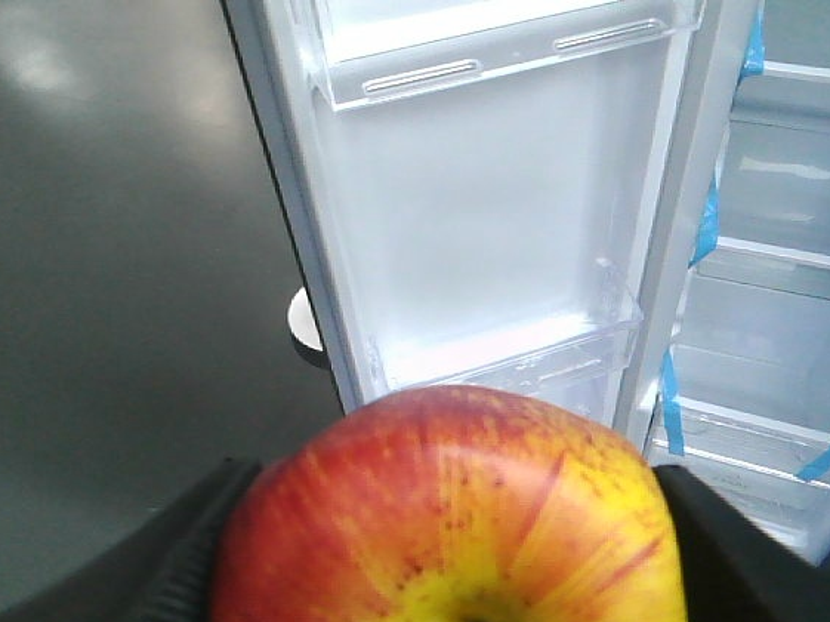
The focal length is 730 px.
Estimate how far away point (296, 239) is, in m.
0.632
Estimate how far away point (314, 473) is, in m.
0.094
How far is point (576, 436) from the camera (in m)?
0.101
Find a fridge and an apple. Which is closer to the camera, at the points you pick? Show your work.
Fridge: pixel (645, 215), depth ≈ 71.8 cm
Apple: pixel (465, 548), depth ≈ 8.9 cm
Comparison: 8.9 < 71.8
Answer: apple
